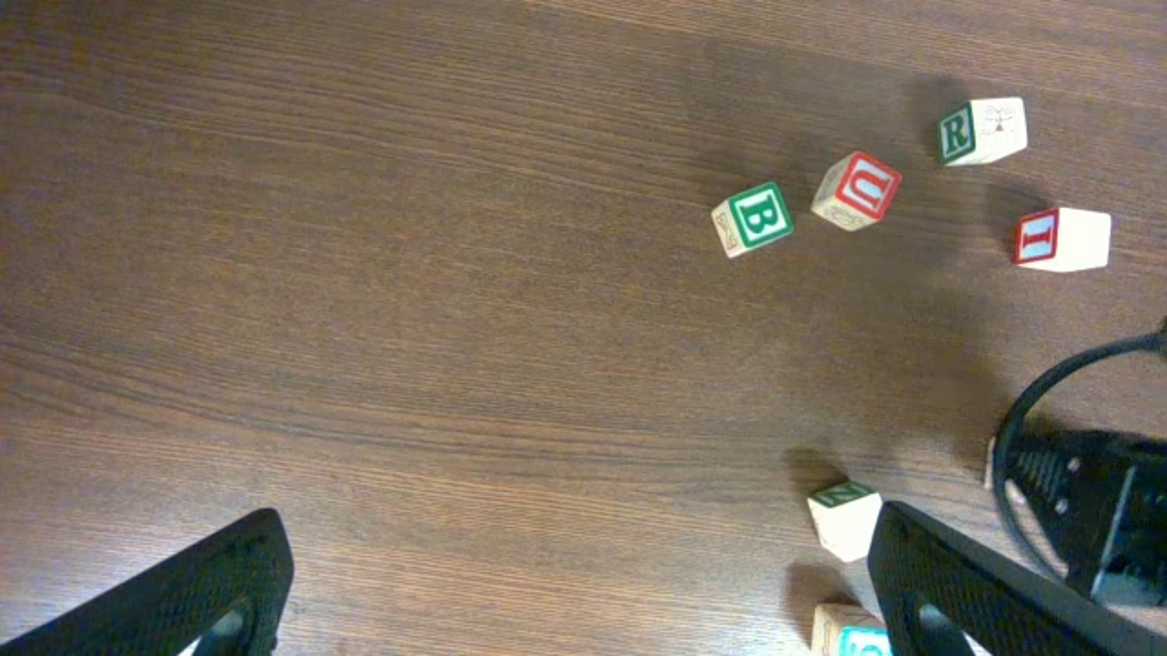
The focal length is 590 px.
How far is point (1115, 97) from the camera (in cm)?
36.7
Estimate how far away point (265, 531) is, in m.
0.09
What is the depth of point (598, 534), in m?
0.34
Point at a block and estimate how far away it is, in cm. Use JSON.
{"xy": [861, 181], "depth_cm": 32.2}
